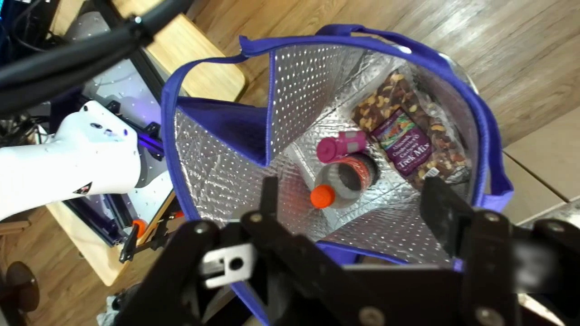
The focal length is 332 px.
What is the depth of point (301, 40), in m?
0.263
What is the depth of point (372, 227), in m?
0.388
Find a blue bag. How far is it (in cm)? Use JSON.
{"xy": [486, 136], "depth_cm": 22.2}
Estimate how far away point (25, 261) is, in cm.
238.7
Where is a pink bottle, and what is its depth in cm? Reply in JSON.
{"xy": [339, 145], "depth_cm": 58.4}
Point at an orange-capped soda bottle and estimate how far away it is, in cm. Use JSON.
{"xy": [349, 179], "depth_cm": 47.2}
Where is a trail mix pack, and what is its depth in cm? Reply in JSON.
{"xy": [402, 140], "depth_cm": 54.7}
